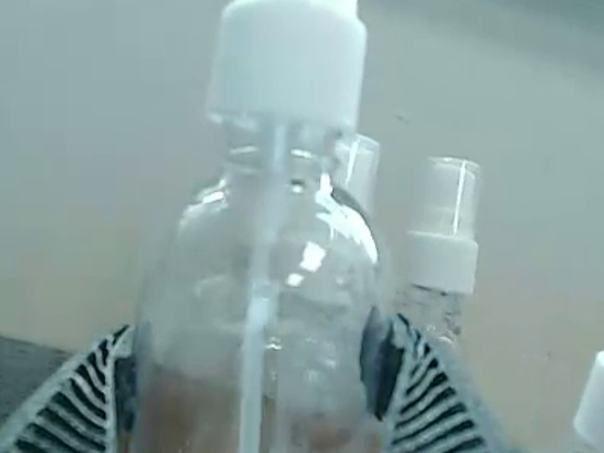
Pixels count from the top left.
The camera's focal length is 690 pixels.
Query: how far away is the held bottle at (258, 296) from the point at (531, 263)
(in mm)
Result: about 270 mm
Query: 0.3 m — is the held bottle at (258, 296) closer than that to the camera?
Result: yes
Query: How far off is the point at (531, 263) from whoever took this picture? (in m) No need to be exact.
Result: about 0.37 m
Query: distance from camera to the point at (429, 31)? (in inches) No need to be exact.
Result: about 13 in
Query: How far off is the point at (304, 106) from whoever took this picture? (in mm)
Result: about 125 mm
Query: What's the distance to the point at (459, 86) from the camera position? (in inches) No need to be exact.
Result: about 14 in
